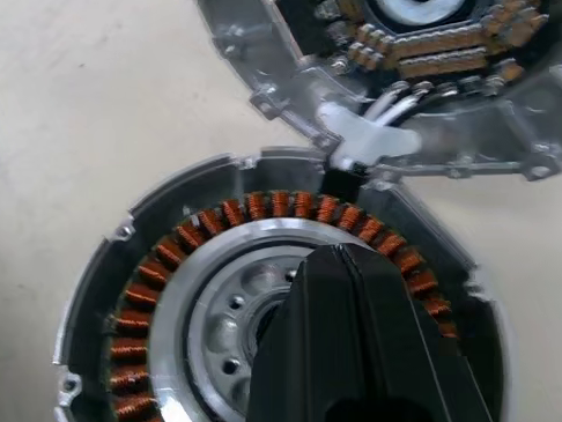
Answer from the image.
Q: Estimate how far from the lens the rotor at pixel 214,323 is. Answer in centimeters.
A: The camera is 10.3 cm from the rotor at pixel 214,323.
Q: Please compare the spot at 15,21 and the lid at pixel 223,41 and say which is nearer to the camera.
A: I'd say the lid at pixel 223,41.
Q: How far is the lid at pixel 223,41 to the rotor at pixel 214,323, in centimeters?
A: That's roughly 6.4 cm.
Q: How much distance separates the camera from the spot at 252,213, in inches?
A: 4.6 in.
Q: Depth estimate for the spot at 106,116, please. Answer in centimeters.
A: The camera is 15.6 cm from the spot at 106,116.
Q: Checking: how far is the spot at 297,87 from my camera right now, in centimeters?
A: It's roughly 11.0 cm from the lens.
